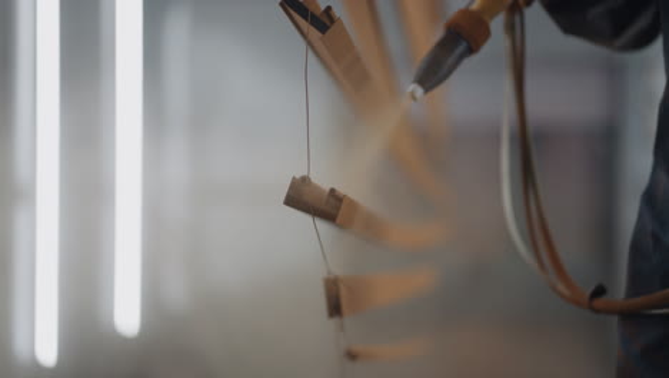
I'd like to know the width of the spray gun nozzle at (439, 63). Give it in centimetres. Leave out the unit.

5.1

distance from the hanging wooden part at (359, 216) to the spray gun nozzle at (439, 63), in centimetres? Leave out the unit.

28.9

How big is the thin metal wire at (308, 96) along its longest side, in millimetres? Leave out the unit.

269

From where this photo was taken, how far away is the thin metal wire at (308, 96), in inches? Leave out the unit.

54.4

